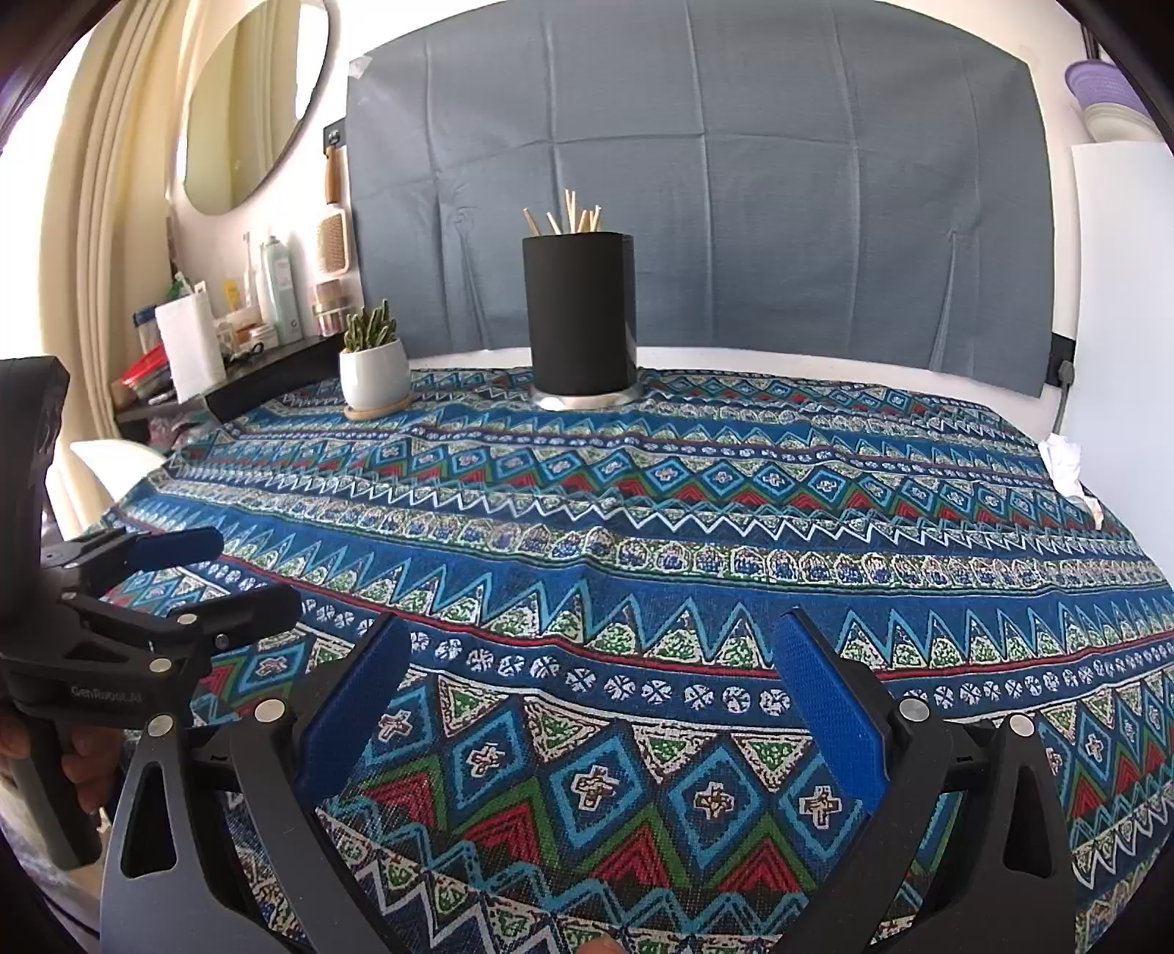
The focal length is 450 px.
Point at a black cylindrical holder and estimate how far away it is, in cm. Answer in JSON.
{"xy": [580, 279], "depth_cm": 36.5}
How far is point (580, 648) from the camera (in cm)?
17.0
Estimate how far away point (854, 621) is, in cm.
16.7
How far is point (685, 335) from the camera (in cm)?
58.8
